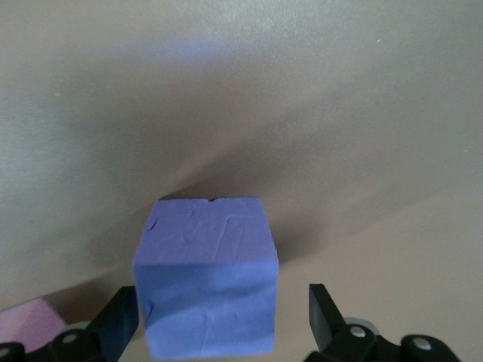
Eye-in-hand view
Prompt: Compute the distance along the gripper's forward axis from the finger tips to the pink block at x=31, y=323. I need it in meters. Digits only.
Response: 0.014

Prompt: How far does the purple block at x=207, y=262 lie from the point of view of this shot? I need it in meters. Digits only.
Response: 0.120

Prompt: Tell me how to nudge the arm so it's aiming right at the pink block at x=31, y=323. I need it in meters.
Response: left by 0.121, down by 0.030

Prompt: My fingers vs the purple block at x=207, y=262: how far apart, left to right? I need it in meters.
Response: left by 0.004

Prompt: Does the robot need to move its hand up or down, as its camera sees things, to point at the purple block at x=207, y=262?
Response: up

